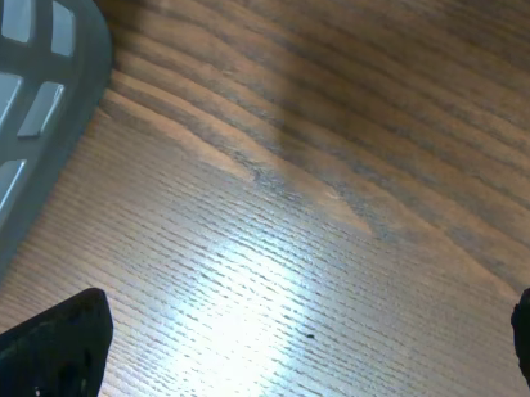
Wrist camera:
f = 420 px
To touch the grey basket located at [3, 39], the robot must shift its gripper 88 mm to the left, 53 mm up and 53 mm forward.
